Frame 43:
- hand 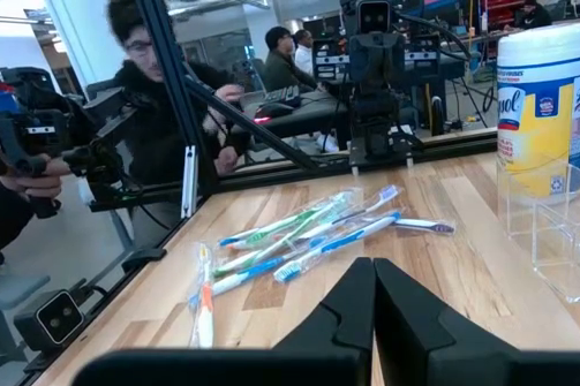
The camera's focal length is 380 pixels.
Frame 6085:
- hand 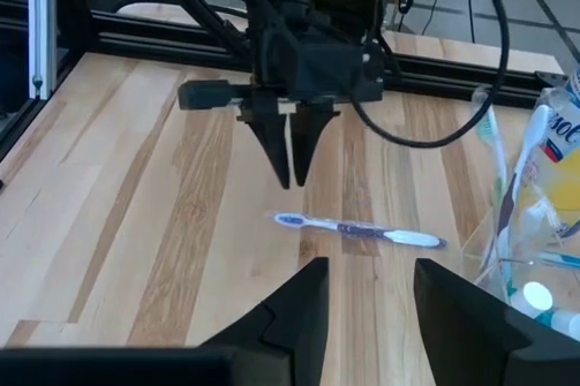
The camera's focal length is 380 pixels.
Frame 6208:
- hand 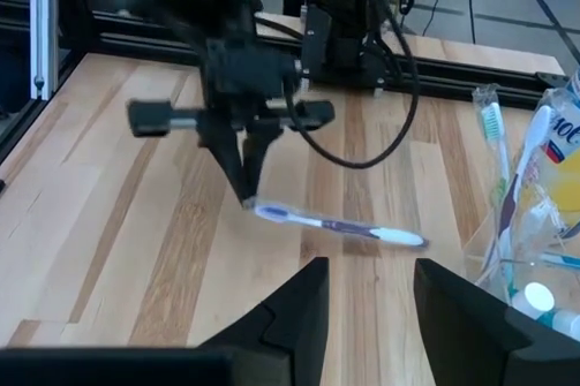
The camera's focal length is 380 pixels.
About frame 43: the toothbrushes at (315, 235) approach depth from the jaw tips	13.8in.
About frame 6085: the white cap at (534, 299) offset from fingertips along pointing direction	5.4in.
